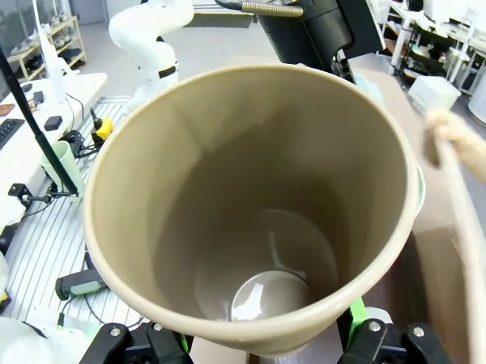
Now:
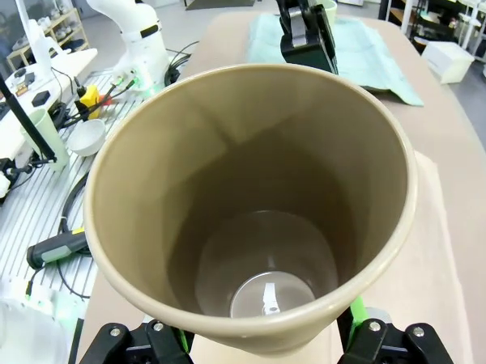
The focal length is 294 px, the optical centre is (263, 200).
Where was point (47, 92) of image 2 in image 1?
[59, 117]
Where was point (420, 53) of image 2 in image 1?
[408, 87]
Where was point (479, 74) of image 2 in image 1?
[464, 107]
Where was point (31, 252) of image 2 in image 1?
[60, 285]
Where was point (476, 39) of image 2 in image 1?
[464, 72]
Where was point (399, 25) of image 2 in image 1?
[390, 57]
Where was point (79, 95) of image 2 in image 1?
[96, 127]
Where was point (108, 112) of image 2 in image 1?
hidden
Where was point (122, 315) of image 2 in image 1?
hidden
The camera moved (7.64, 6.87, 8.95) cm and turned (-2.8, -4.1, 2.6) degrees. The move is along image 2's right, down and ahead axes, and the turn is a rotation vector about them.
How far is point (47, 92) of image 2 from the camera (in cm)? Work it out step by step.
Match in image 1: (59, 117)
Lens distortion: too large to triangulate
Depth ≈ 73.4 cm
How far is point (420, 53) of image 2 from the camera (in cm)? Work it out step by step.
Match in image 1: (408, 87)
Lens distortion: too large to triangulate
Depth ≈ 238.4 cm
